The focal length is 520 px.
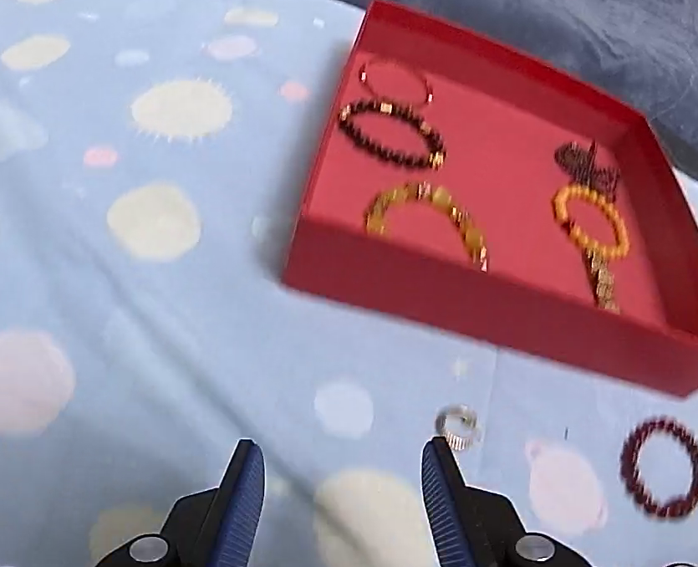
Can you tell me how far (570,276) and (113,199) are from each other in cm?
25.0

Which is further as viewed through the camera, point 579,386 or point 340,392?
point 579,386

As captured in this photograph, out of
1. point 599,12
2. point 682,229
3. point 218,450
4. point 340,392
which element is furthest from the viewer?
point 599,12

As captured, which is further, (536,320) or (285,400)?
(536,320)

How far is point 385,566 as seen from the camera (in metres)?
0.16

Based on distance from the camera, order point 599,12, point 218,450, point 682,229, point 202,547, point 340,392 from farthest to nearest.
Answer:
point 599,12 > point 682,229 > point 340,392 > point 218,450 > point 202,547

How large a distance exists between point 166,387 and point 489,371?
0.457 ft

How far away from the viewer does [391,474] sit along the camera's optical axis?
0.608ft

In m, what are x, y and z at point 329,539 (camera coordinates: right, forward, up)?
(-0.007, 0.164, -0.089)

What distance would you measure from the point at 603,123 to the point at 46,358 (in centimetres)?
41.7

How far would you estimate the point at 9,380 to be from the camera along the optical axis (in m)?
0.16

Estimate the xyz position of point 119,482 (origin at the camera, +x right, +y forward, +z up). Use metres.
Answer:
(-0.080, 0.156, -0.068)

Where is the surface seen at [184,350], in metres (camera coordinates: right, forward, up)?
(-0.064, 0.192, -0.026)

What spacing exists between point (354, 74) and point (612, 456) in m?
0.29

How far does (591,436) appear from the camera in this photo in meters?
0.22

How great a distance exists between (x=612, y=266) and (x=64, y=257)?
0.31 m

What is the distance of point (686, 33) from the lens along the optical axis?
958mm

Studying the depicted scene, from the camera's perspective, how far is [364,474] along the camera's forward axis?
183mm

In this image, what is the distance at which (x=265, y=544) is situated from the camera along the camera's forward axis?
15.8 centimetres

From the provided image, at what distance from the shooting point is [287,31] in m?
0.37

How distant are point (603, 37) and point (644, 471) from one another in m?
0.90

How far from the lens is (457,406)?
0.21 metres

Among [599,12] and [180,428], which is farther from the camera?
[599,12]
